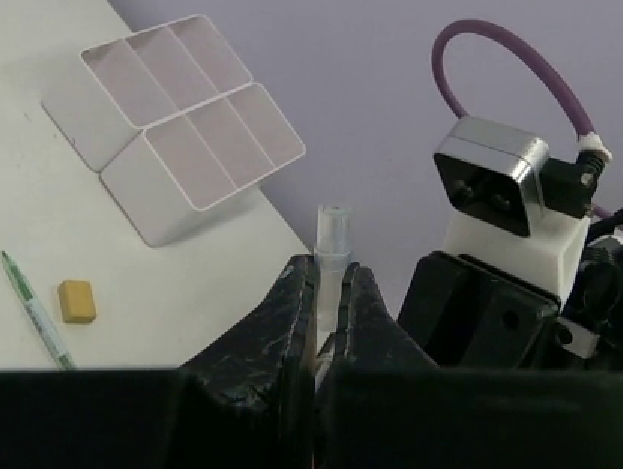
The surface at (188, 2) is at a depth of 79.2 cm.
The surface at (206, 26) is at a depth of 64.6 cm.
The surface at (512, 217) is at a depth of 22.9 cm.
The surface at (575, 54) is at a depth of 65.7 cm.
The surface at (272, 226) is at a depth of 77.8 cm.
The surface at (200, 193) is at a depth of 59.6 cm.
